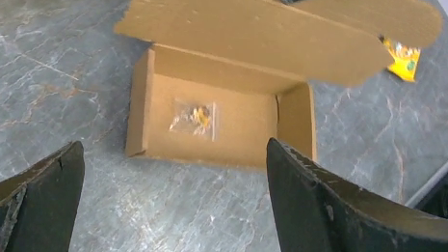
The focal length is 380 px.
Q1. In which direction and by how much should the end effector translate sideways to align with the cardboard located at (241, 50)? Roughly is fine.
A1. Roughly 59 mm right for the cardboard.

Q2. Guess how far the cardboard is from the lens. Roughly is fine.
A2. Roughly 337 mm from the viewpoint.

